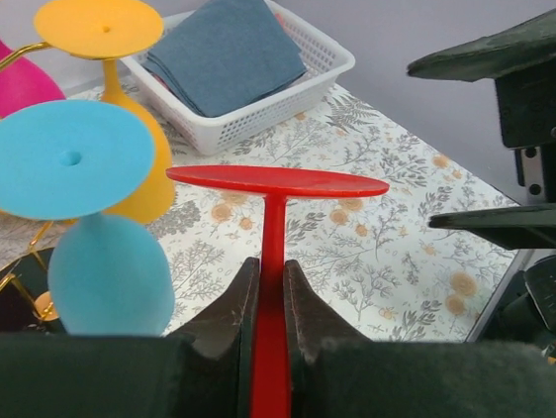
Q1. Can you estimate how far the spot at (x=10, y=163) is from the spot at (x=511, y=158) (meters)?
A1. 0.768

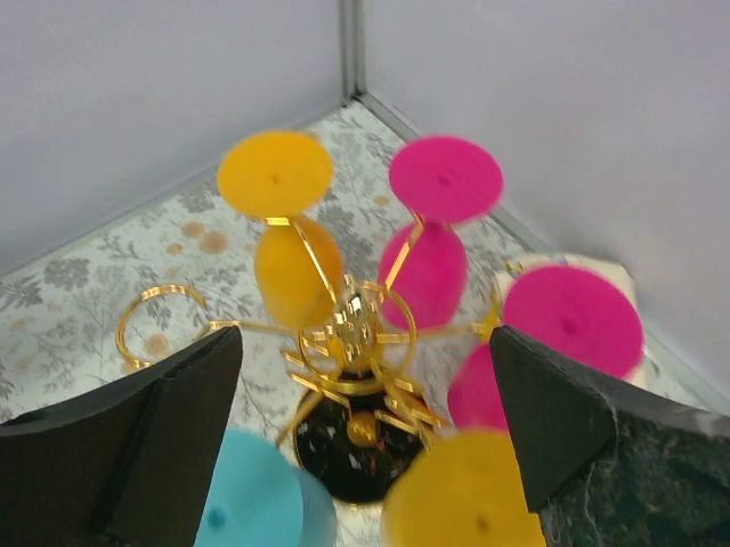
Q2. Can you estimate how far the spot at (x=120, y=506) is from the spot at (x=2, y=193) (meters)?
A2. 0.660

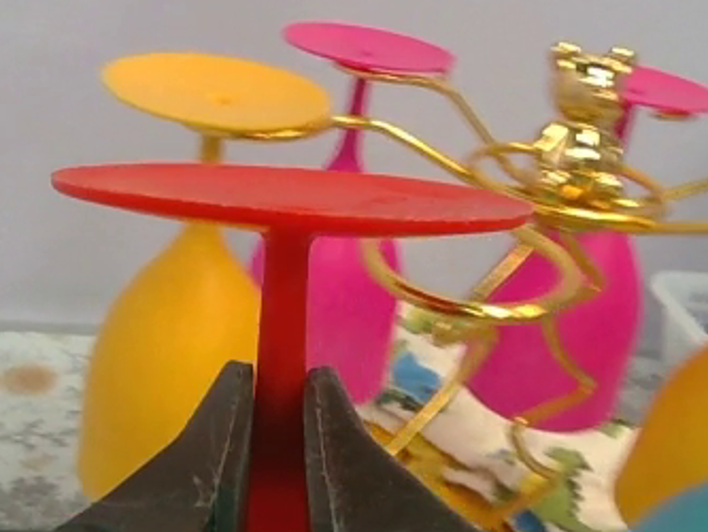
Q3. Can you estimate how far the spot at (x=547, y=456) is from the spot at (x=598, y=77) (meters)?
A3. 0.327

